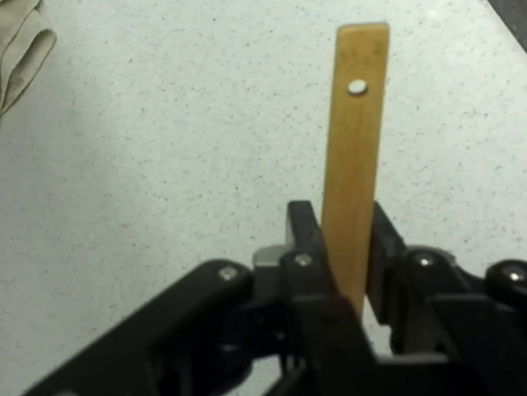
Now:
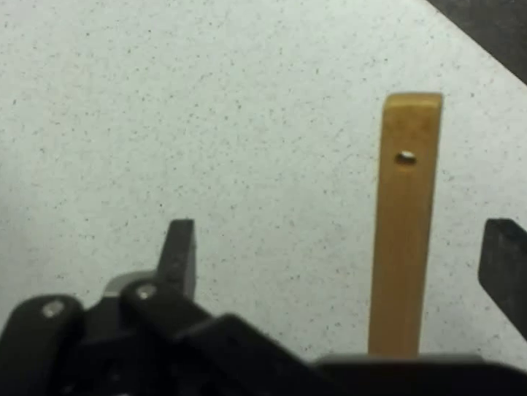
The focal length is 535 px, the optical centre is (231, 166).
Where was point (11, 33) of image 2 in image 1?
[145, 1]
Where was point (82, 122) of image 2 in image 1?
[187, 95]
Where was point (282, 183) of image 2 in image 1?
hidden
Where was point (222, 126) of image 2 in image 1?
[314, 132]
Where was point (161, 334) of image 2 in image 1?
on the gripper
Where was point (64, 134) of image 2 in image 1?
[167, 101]
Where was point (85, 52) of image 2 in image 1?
[207, 34]
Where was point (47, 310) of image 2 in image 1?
on the gripper
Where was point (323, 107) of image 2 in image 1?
[414, 141]
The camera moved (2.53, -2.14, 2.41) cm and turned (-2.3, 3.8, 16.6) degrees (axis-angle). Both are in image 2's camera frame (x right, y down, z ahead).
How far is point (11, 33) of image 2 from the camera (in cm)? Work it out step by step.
In image 1: (145, 1)
Lens distortion: small
Corrected for the turn = (145, 1) rotated by (2.3, -3.8, -16.6) degrees = (59, 12)
Shift in x = 59 - 11 = 48 px
Pixels from centre = 59 - 231 = -172 px
Depth = (focal length * move right - pixels from centre * move ahead) / shift = (535 * 2.53 - (-172) * 2.41) / 48 = (1353.55 - (-414.52)) / 48 = 1768.07 / 48 = 36.8 cm
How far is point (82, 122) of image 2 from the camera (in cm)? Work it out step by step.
In image 1: (187, 95)
Lens distortion: small
Corrected for the turn = (187, 95) rotated by (2.3, -3.8, -16.6) degrees = (129, 94)
Shift in x = 129 - 82 = 47 px
Pixels from centre = 129 - 231 = -102 px
Depth = (focal length * move right - pixels from centre * move ahead) / shift = (535 * 2.53 - (-102) * 2.41) / 47 = (1353.55 - (-245.82)) / 47 = 1599.37 / 47 = 34.0 cm
